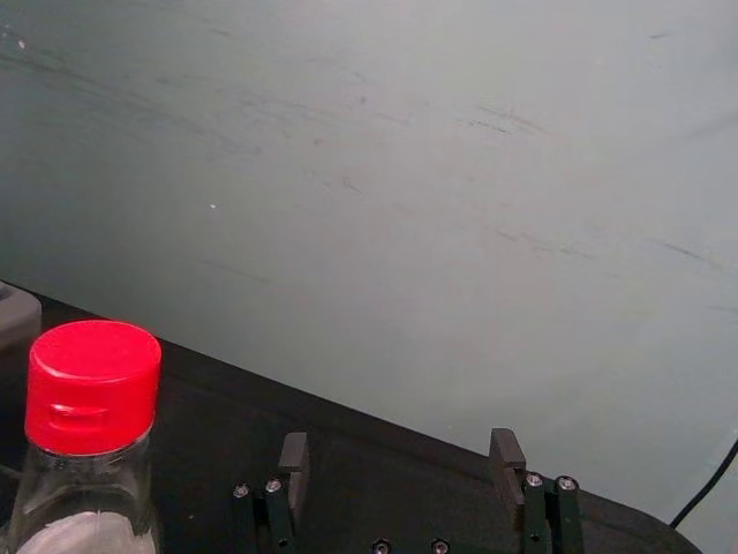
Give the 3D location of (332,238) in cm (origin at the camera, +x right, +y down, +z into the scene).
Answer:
(-5.2, -5.8, 66.7)

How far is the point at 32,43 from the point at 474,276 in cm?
71.5

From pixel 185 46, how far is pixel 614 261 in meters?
0.65

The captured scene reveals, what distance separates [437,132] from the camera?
1.957 feet

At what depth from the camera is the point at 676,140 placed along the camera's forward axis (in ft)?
1.81

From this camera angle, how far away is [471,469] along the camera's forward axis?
1.219ft

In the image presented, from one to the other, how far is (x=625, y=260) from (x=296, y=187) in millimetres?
462

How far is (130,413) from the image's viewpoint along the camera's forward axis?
0.361 ft

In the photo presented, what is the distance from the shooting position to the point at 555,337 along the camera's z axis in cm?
65.7

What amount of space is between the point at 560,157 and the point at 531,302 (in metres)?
0.20

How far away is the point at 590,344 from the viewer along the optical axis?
2.134 ft

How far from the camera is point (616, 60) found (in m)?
0.54

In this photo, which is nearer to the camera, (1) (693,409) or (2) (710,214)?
(2) (710,214)

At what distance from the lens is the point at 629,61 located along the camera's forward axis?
0.53 m

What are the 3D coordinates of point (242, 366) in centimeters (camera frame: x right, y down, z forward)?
(-21.2, 14.9, 76.5)

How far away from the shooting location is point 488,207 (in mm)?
615

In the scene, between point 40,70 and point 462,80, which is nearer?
point 462,80

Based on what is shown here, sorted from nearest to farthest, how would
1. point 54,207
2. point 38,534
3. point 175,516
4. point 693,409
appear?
point 38,534, point 175,516, point 693,409, point 54,207

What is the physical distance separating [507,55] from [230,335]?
57.6cm

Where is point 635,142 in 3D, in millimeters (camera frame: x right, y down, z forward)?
(333, -169, 560)

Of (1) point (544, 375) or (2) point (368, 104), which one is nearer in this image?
(2) point (368, 104)

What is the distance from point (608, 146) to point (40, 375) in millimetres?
627

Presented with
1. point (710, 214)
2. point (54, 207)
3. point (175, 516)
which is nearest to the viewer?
point (175, 516)
